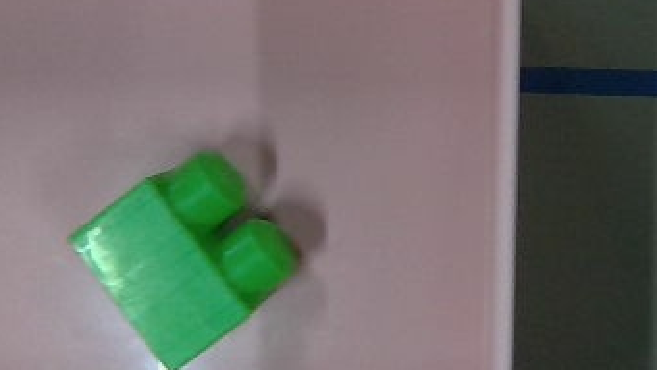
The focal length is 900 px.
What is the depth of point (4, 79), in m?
0.354
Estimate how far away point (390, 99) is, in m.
0.341
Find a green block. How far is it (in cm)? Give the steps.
Position in the image: (185, 278)
Opposite edges: (136, 185), (239, 322)
Apparent size = sqrt((239 - 136)^2 + (322 - 185)^2) = 171 px
Physical size ≈ 6.2 cm
Depth = focal length * physical size / apparent size = 900 * 6.2 / 171 = 32.6 cm
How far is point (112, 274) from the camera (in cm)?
32.6
